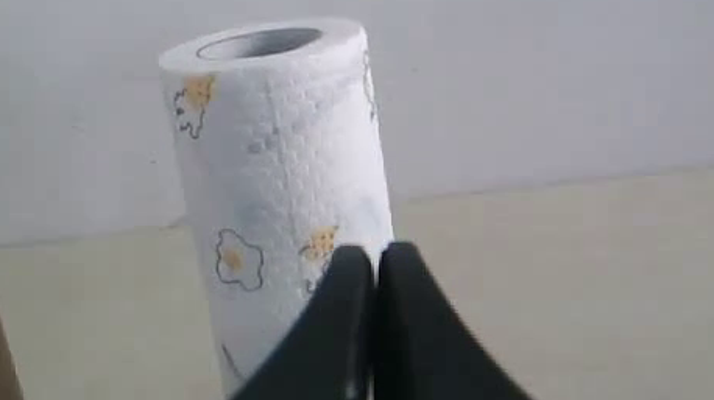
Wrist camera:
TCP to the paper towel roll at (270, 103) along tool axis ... 6 inches
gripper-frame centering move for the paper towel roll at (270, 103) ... 1 inch to the left, 1 inch down
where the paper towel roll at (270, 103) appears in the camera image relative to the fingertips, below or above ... above
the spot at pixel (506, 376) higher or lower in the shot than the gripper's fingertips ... lower
